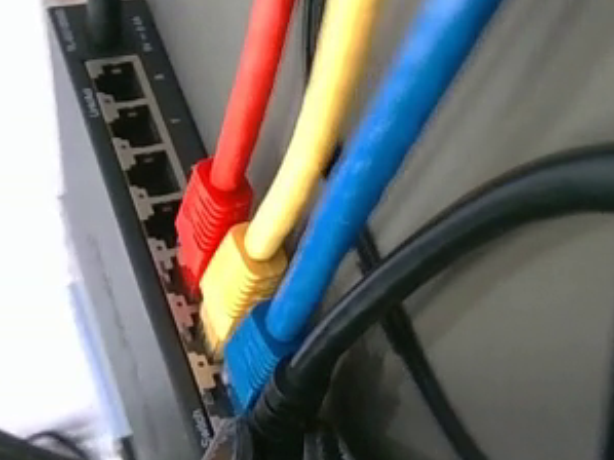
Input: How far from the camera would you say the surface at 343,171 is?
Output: Approximately 3.6 inches
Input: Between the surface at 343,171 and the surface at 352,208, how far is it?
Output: Approximately 0.2 inches
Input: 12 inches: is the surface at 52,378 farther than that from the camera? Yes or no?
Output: Yes
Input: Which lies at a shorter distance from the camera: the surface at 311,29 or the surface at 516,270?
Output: The surface at 516,270
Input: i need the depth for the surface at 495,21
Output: Approximately 3.3 inches
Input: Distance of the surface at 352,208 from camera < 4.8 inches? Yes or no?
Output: Yes
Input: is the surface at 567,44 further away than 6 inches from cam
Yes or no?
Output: No
